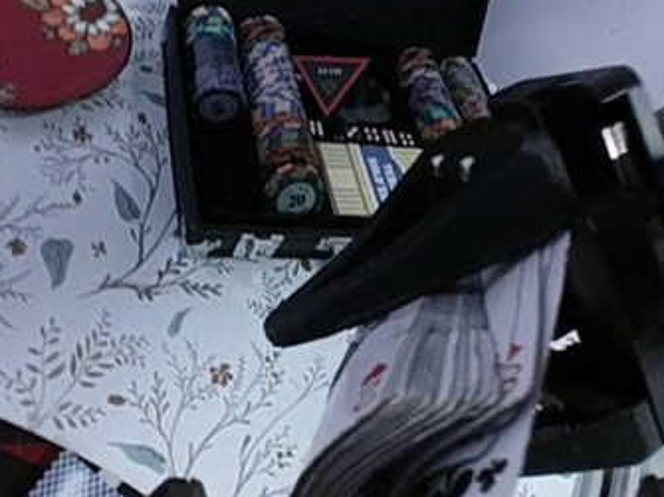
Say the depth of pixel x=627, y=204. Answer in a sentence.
The distance between the lens and pixel x=627, y=204 is 143 mm.
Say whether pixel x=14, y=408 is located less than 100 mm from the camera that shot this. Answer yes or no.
No
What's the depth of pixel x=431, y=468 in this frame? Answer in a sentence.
From where the picture was taken, pixel x=431, y=468 is about 108 mm away.
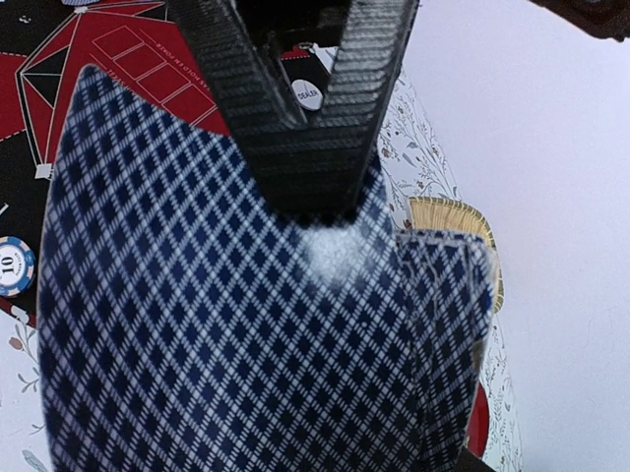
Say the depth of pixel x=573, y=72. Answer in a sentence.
The distance between the lens and pixel x=573, y=72 is 360 mm.
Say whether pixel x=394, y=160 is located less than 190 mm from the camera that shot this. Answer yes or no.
No
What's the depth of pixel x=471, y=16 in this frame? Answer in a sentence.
From where the picture was taken, pixel x=471, y=16 is about 473 mm away.
